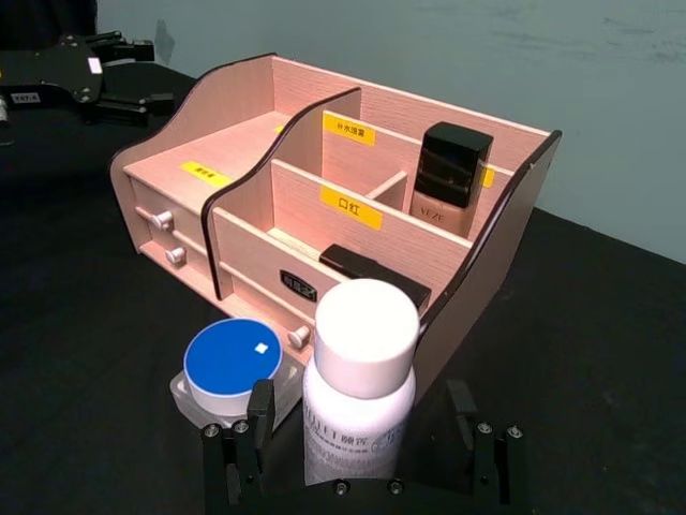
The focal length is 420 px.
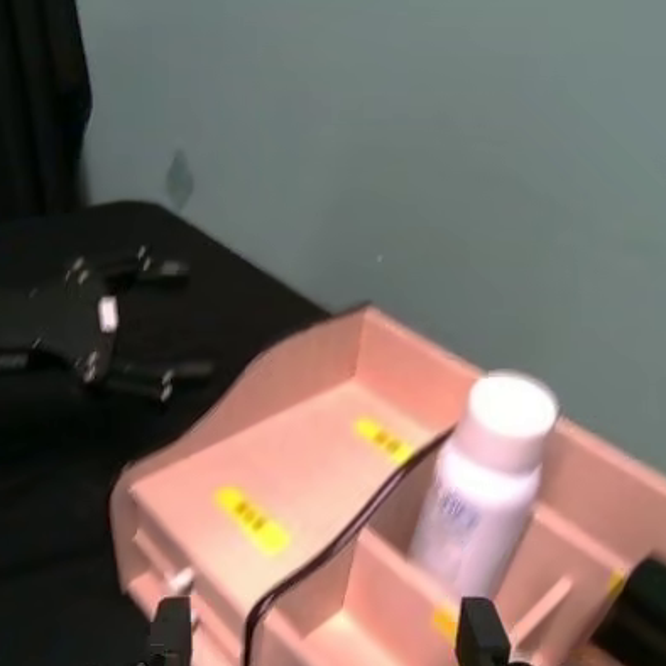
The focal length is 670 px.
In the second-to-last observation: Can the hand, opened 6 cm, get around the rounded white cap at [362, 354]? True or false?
True.
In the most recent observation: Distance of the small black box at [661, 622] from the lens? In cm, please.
Roughly 24 cm.
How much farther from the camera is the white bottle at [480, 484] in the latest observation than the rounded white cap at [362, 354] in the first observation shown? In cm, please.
13 cm.
